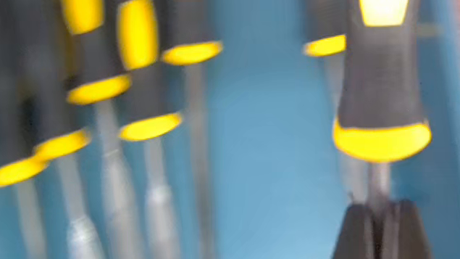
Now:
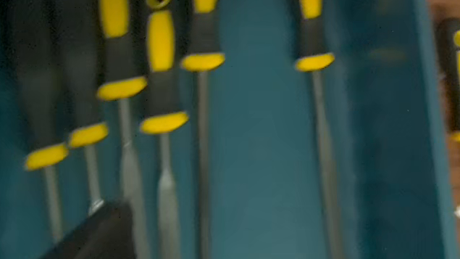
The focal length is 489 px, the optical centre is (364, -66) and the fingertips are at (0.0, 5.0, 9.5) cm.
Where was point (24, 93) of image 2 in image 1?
out of view
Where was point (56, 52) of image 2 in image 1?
[16, 54]
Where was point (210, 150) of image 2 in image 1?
[211, 156]
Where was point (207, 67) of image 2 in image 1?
[198, 60]
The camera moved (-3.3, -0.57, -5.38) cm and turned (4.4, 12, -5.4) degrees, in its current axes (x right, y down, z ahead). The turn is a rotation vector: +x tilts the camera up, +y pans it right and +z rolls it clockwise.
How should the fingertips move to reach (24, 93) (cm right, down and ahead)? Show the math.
In image 1: out of view, so can't triangulate
Depth by eye ≈ 17.7 cm
Right of the camera ≈ -12.3 cm
Down from the camera ≈ 5.3 cm
From the fingertips = (right, down, depth) − fingertips = (-12.3, 5.3, 17.7) − (0.0, 5.0, 9.5) = (-12.3, 0.3, 8.2) cm
Is that point where the fingertips would close? no
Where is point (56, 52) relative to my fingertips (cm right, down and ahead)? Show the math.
In image 1: (16, 54)
Lens distortion: small
Without the rotation = (16, 54) rotated by (-4.4, -12, 5.4) degrees = (-195, 78)
Shift in x = -195 − 56 = -251 px
Pixels from centre = -195 − 364 = -559 px
Depth = (focal length × move right − pixels from centre × move ahead) / shift = (489 × (-3.3) − (-559) × (-5.38)) / (-251) = (-1613.7 − 3007.42) / (-251) = -4621.12 / (-251) = 18.4 cm
Right of the camera ≈ -11.6 cm
Down from the camera ≈ 4.1 cm
From the fingertips = (right, down, depth) − fingertips = (-11.6, 4.1, 18.4) − (0.0, 5.0, 9.5) = (-11.6, -0.9, 8.9) cm
Is that point where the fingertips would close? no
